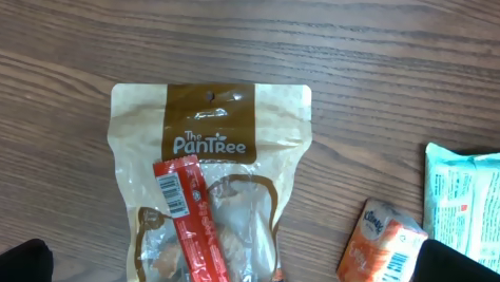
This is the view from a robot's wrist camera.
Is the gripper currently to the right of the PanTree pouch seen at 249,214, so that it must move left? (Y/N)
N
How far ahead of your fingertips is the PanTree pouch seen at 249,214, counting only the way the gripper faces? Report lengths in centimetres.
14.1 cm
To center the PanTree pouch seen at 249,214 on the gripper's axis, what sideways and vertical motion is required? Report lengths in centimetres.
1.7 cm right and 9.8 cm down
